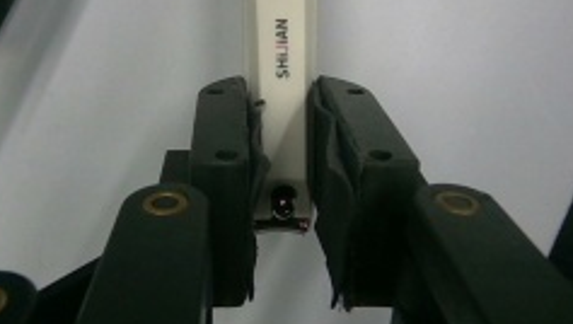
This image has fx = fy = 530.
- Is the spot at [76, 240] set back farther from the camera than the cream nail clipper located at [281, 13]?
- yes
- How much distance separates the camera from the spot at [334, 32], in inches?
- 4.9 inches
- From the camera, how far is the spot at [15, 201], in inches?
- 4.6 inches
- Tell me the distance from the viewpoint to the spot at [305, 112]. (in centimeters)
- 9.8 centimeters
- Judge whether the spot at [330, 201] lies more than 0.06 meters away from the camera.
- yes
